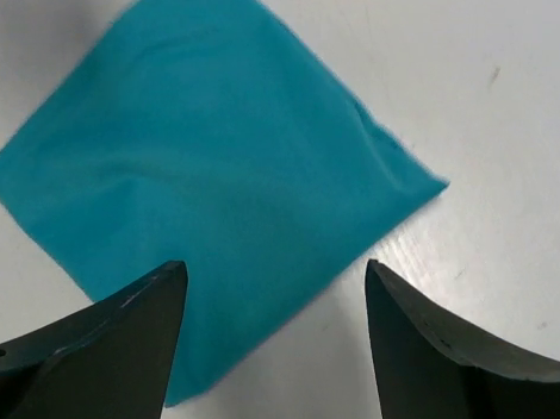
- depth reading for the point at column 549, row 210: 26.4 centimeters
- the point at column 436, row 389 or the point at column 100, row 248 farther away: the point at column 100, row 248
- sensor-to-point at column 18, row 311 distance: 30.6 centimeters
- distance camera to the point at column 217, row 93: 26.9 centimeters
- farther object (the point at column 42, row 95 | the point at column 273, row 152): the point at column 42, row 95
